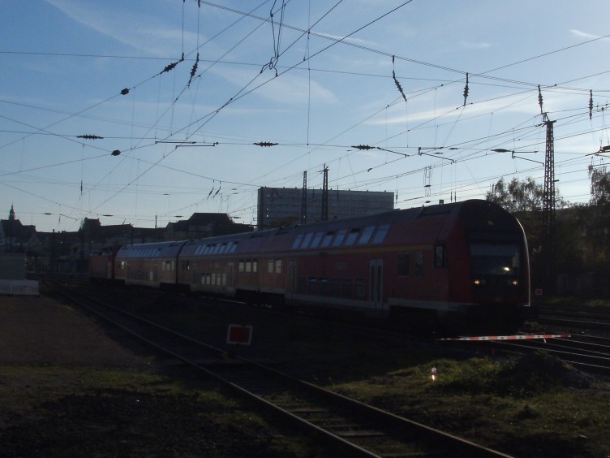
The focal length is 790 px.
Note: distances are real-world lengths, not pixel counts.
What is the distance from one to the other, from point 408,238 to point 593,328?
9043mm

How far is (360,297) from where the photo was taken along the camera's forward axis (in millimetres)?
24300

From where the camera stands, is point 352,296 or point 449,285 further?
point 352,296

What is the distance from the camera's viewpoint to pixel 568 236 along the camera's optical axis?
58.9 m

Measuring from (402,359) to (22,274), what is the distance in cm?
3673

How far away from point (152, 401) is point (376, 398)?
3463 millimetres

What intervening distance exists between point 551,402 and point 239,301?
29502mm

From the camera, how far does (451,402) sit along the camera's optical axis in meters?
11.8

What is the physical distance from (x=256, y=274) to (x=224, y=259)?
586cm

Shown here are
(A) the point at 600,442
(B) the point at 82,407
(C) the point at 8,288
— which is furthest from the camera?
(C) the point at 8,288

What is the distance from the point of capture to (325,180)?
51.0 m

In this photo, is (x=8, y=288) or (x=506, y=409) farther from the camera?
(x=8, y=288)

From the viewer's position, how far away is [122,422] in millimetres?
10281

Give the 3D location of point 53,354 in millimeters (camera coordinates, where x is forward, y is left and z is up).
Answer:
(18435, 5716, -2856)

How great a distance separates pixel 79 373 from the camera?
49.6ft

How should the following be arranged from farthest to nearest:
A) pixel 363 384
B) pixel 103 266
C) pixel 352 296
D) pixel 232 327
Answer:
pixel 103 266
pixel 352 296
pixel 232 327
pixel 363 384

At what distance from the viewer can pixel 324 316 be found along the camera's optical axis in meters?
28.6

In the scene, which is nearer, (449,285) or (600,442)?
(600,442)

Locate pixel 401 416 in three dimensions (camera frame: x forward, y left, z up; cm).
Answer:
(1075, -131, -256)

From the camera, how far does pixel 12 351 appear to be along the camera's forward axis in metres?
18.8

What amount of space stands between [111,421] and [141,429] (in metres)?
0.63

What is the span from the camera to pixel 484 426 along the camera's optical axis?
10.1 meters

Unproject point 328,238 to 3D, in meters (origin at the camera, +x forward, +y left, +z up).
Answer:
(27.36, -0.83, -0.33)
